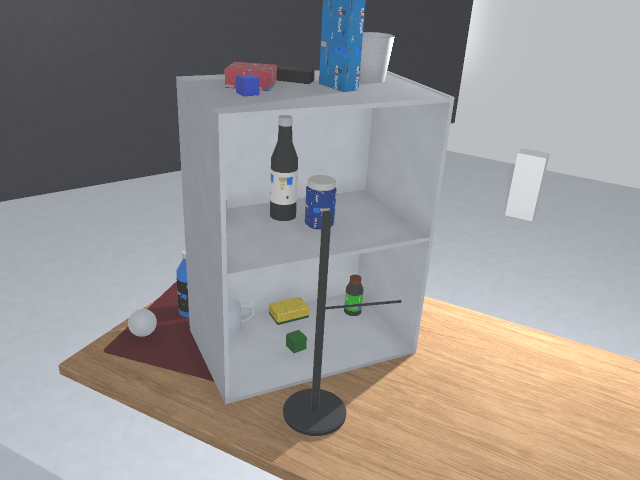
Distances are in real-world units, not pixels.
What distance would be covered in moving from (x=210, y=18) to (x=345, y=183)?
3.620 m

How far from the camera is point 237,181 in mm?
1395

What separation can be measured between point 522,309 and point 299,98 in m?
2.623

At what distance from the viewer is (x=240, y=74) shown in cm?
115.6

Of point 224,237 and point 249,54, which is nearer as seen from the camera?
point 224,237

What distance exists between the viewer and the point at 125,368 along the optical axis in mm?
1371

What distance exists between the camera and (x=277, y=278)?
1.563 meters

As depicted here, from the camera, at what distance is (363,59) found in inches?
49.74

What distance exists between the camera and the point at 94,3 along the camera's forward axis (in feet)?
13.606

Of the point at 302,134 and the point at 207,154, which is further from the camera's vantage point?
the point at 302,134

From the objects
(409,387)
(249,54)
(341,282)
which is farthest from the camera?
(249,54)

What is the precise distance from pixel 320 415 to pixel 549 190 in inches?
170.52

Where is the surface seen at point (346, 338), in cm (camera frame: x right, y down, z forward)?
(6.5, 24.3, 150.0)

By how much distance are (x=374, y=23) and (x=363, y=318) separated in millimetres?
4591

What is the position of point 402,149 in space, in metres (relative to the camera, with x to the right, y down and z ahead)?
(0.187, -0.205, 1.378)

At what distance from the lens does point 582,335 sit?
3186mm

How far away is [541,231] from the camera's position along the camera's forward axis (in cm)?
432.3
